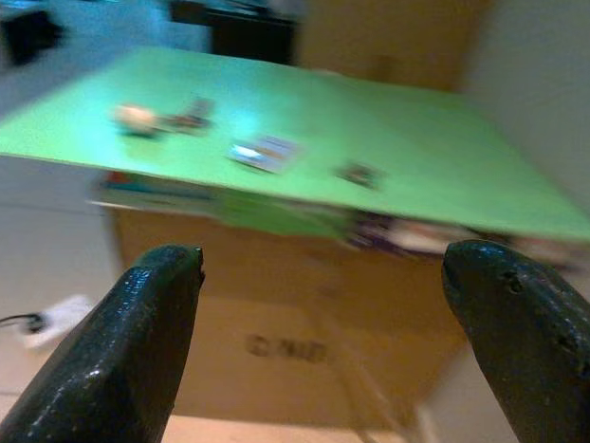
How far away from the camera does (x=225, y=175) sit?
1.097 ft

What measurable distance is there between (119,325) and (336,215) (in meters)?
0.292

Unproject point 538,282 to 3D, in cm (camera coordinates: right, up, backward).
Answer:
(4.5, -1.1, -7.1)

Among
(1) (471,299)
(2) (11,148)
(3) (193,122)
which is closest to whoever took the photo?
(1) (471,299)

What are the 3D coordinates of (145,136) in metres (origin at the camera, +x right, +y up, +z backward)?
(-0.144, 0.082, -0.368)

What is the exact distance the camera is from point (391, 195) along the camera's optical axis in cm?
35.2

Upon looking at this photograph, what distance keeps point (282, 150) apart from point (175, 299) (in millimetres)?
308

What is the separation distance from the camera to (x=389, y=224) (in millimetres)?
350

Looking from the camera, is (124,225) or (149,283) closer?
(149,283)

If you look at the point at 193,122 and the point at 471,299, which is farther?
the point at 193,122

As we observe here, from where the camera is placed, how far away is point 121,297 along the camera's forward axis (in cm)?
6.9

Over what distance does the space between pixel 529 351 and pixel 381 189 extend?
0.969ft

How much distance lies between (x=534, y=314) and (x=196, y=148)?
33.3 centimetres

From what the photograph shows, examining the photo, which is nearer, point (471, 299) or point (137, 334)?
point (137, 334)

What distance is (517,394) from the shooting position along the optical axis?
0.074 m

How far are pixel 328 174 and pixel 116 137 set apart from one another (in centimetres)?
20.4

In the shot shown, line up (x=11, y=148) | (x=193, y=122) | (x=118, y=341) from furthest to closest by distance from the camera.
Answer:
1. (x=193, y=122)
2. (x=11, y=148)
3. (x=118, y=341)

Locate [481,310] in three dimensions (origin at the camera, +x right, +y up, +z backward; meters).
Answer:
(0.041, -0.020, -0.084)

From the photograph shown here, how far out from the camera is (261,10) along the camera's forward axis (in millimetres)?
975

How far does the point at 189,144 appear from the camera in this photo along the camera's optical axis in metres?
0.365

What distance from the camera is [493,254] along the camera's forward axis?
0.269 ft

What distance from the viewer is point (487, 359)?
8.4 centimetres

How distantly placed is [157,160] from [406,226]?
0.231 m
